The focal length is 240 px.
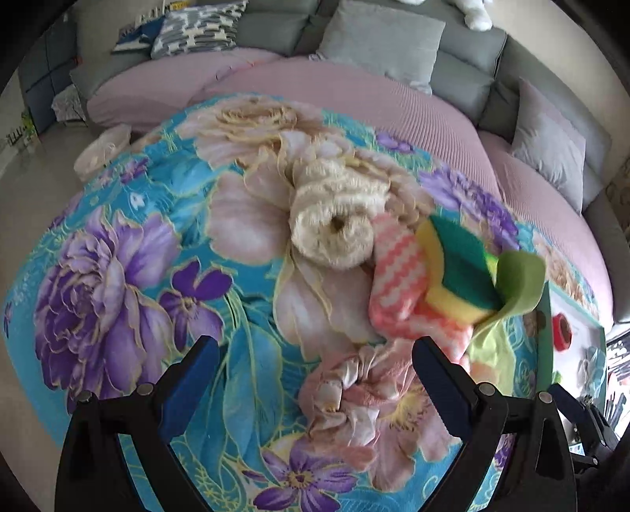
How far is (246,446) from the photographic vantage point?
13.1 cm

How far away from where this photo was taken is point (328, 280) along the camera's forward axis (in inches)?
8.03

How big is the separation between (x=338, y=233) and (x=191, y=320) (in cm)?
13.9

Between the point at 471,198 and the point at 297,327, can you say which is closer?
the point at 297,327

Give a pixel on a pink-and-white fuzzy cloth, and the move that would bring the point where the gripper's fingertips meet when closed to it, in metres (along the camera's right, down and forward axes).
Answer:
(398, 288), offset (0.066, -0.022, 0.051)

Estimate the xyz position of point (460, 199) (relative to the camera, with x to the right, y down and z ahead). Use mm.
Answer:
(210, -103, 292)

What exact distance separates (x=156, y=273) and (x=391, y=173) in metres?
0.291

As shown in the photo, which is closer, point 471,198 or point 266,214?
point 266,214

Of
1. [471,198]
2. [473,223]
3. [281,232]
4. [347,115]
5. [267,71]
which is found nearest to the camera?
[281,232]

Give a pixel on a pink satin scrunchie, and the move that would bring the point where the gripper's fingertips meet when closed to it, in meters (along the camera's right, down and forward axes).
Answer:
(351,394), offset (0.024, 0.044, 0.009)

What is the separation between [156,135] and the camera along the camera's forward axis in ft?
0.847

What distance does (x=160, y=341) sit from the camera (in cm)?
15.4

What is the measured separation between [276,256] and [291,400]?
0.386ft

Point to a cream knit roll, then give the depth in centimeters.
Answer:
(335, 215), 20.4 centimeters

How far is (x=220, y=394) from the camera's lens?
145mm

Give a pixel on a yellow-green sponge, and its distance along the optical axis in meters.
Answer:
(461,272), 0.164 meters

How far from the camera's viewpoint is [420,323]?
17.0cm

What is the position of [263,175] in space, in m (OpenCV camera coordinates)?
(-0.054, -0.102, 0.240)

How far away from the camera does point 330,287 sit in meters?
0.201

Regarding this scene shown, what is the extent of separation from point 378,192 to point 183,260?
0.599 ft

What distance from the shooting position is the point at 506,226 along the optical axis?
28.8 cm
